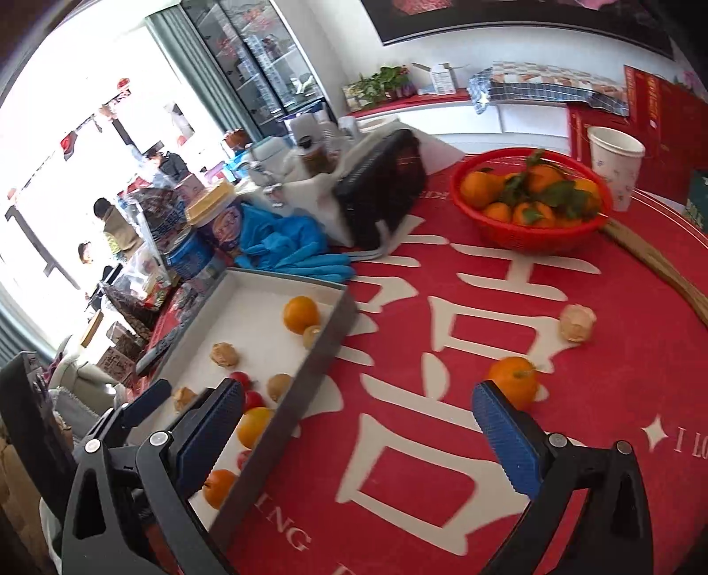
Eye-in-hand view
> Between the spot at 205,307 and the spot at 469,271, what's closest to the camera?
The spot at 469,271 sits closer.
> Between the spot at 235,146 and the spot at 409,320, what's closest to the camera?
The spot at 409,320 sits closer.
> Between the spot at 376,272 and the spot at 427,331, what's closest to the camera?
The spot at 427,331 sits closer.
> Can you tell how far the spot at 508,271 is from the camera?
Approximately 8.5 in.
